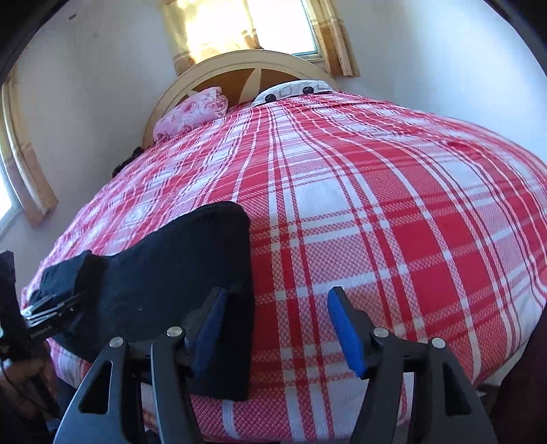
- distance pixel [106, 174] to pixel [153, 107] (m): 0.83
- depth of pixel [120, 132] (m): 1.52
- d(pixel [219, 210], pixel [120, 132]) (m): 2.31
